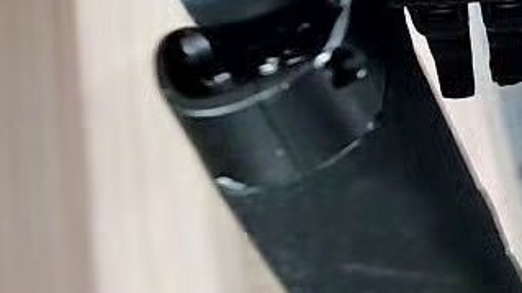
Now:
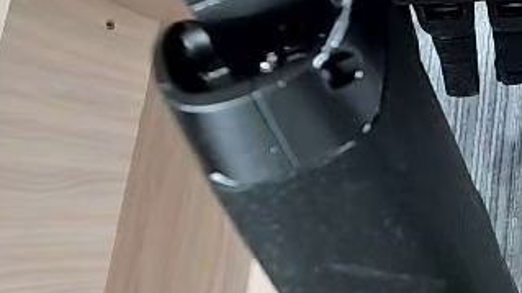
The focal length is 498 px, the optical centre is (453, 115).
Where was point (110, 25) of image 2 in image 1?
hidden
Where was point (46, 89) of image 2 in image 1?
hidden
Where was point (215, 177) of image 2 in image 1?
on the gripper
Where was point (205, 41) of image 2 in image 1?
on the gripper
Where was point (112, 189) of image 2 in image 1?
hidden
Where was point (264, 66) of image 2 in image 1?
on the gripper
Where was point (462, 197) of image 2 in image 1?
on the gripper
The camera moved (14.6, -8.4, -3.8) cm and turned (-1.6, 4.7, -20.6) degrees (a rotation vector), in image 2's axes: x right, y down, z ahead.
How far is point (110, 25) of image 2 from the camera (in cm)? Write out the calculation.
Match in image 1: hidden, so can't triangulate
Depth ≈ 64.5 cm
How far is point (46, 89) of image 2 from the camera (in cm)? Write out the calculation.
Match in image 1: hidden, so can't triangulate
Depth ≈ 57.6 cm
